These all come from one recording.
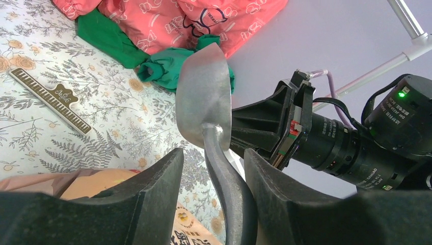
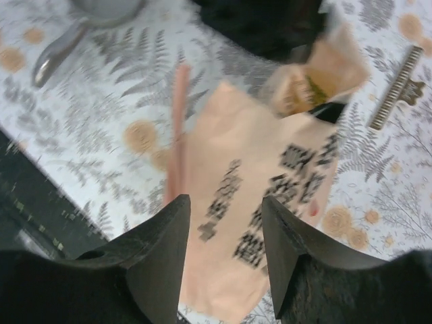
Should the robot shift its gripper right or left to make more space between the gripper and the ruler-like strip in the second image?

left

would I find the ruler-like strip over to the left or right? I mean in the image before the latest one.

left

